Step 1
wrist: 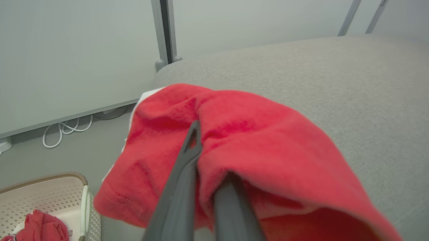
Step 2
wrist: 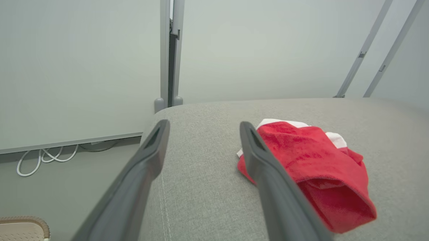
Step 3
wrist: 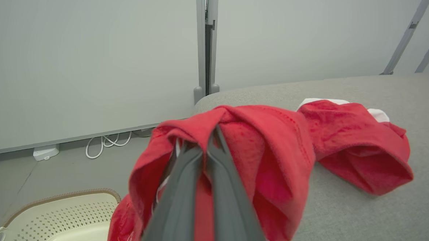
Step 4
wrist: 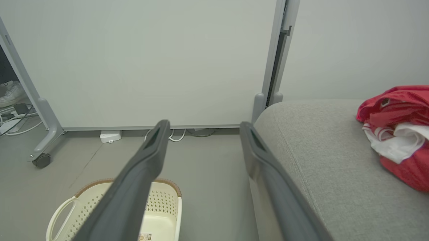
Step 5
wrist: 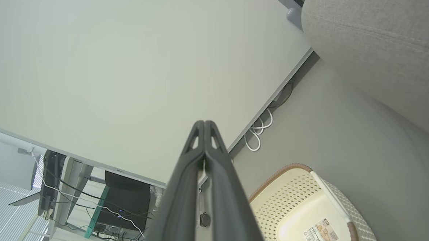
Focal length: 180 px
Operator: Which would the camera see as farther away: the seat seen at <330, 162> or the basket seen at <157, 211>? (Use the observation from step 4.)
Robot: the basket
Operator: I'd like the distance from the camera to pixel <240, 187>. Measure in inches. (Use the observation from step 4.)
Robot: about 26.1 inches
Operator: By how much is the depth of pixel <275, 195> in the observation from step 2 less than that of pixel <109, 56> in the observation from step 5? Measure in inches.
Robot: 20.5 inches
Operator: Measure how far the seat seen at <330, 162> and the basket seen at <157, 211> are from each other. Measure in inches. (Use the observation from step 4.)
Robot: about 19.7 inches
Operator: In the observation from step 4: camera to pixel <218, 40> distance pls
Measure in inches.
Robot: about 24.5 inches
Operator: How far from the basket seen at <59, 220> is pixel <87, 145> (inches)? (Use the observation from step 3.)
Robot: about 15.5 inches
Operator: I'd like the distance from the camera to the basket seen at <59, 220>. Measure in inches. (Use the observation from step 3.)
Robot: about 18.7 inches
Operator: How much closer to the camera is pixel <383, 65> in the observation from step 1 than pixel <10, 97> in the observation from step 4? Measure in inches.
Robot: 24.1 inches
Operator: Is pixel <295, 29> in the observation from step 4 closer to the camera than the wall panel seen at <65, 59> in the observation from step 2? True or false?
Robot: false
